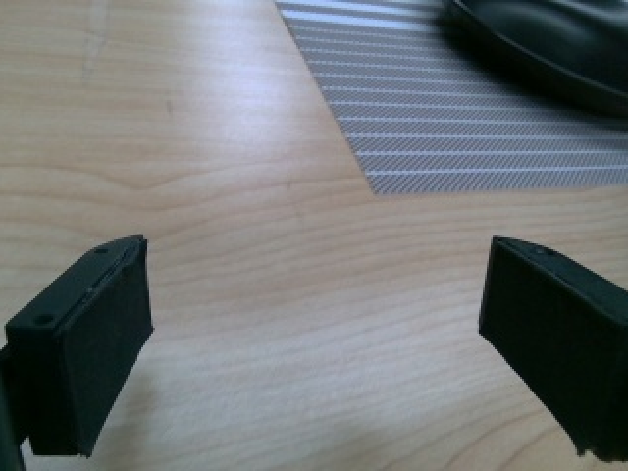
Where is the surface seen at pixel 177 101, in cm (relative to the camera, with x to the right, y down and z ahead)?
(-6.1, -6.0, 18.6)

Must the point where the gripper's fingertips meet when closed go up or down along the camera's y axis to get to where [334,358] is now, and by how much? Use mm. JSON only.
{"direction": "down", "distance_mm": 30}

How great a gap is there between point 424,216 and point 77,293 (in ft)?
0.467

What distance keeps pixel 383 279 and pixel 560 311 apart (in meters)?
0.077

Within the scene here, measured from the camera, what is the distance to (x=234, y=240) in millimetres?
147

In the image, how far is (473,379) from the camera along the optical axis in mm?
139

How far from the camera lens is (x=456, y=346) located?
145 mm

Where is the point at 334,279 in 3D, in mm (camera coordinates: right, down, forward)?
(7, 15, 148)

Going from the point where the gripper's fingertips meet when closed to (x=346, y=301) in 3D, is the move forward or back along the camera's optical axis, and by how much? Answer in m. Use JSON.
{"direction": "forward", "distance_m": 0.030}

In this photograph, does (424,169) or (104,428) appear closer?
(104,428)

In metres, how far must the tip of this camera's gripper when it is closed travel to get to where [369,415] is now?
0.047

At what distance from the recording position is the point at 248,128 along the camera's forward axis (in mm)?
186

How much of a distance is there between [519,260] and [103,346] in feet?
0.269

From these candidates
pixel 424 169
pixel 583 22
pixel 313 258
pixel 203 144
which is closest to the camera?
pixel 313 258

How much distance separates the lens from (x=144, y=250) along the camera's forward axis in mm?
91

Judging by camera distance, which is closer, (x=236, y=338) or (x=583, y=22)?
(x=236, y=338)

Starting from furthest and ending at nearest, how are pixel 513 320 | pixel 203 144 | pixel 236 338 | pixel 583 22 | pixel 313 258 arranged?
pixel 583 22 → pixel 203 144 → pixel 313 258 → pixel 236 338 → pixel 513 320

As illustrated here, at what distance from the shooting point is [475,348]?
147 mm

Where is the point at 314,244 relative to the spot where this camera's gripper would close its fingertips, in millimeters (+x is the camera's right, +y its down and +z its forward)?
(0, -4, 42)

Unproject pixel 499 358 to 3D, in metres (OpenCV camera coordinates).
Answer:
(0.061, 0.041, 0.147)

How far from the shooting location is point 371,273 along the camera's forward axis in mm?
154

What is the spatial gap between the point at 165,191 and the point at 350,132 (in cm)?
9.4

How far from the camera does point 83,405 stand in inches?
2.57

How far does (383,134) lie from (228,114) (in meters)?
0.076

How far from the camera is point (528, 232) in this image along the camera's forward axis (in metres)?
0.193

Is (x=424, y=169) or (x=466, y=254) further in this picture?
(x=424, y=169)

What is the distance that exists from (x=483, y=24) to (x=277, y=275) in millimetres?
221
